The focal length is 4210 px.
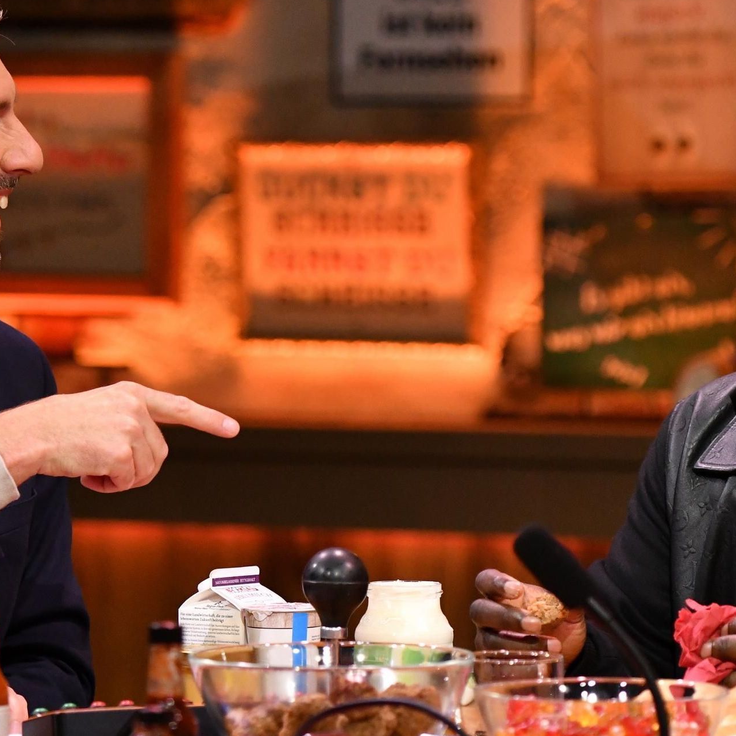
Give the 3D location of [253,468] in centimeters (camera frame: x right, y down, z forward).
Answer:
(-26, 23, 958)

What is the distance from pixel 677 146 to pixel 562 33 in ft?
1.29

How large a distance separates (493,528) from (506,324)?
45 centimetres

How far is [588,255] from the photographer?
9172 mm

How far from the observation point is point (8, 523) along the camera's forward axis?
515cm

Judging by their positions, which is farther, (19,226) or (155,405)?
(19,226)

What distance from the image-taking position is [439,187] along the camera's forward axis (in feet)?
30.8

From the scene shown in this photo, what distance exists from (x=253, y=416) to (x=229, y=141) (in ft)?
2.12

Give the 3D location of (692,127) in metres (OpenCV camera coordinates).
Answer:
(0.70, -0.52, 9.05)

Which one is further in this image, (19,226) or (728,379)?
(19,226)

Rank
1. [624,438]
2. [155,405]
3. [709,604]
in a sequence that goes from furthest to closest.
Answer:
[624,438] → [709,604] → [155,405]

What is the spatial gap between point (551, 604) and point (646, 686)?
1117mm

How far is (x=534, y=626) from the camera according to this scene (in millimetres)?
4741

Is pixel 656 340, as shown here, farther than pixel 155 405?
Yes

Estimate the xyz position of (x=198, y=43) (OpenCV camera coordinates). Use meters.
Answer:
(-0.39, -0.75, 9.77)

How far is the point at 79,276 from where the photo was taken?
992 centimetres

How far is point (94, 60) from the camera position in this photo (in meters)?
9.92

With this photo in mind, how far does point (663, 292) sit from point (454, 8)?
83cm

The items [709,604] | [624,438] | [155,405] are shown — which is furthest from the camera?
[624,438]

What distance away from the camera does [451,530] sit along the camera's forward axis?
30.6 ft

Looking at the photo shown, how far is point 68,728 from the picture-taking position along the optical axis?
3.95m

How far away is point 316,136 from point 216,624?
5002mm

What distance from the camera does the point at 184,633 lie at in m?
4.72
